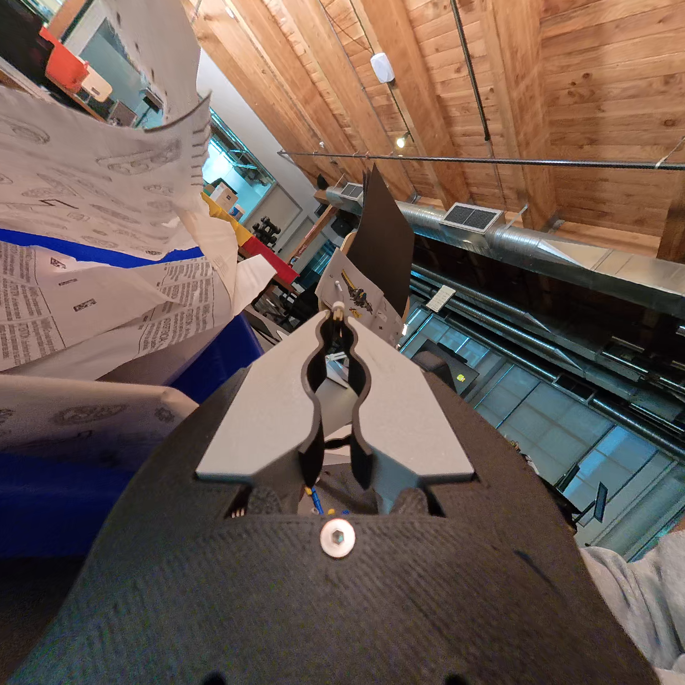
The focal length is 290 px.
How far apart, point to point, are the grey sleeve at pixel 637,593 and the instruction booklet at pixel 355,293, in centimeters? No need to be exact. distance from the grey sleeve at pixel 637,593 to the instruction booklet at pixel 355,293 is roughly 61 centimeters
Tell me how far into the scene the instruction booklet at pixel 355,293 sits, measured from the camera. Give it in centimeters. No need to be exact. The z-distance from the camera to the instruction booklet at pixel 355,293 is 69 centimeters.
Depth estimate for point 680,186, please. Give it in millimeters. Along the camera's viewing axis, point 680,186 is 2035 millimeters out.
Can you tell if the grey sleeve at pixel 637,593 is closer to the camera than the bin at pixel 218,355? no
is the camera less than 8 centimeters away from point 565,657 yes
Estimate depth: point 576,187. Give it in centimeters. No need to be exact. Point 576,187 lies at roughly 300 centimeters from the camera.
